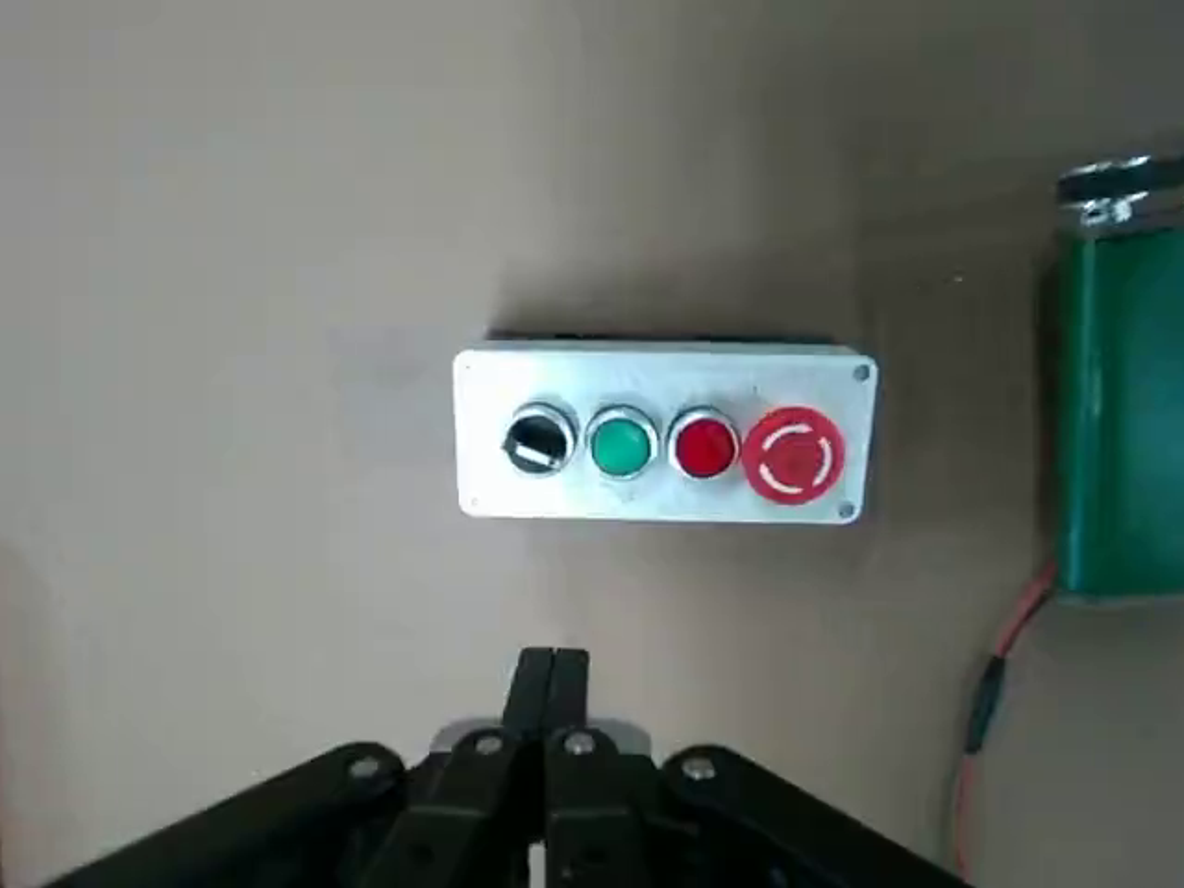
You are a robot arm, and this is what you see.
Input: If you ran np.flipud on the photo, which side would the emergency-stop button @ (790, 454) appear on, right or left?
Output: right
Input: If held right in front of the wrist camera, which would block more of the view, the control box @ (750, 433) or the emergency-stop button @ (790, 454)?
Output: the control box
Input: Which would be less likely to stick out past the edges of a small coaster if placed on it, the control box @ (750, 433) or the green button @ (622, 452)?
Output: the green button
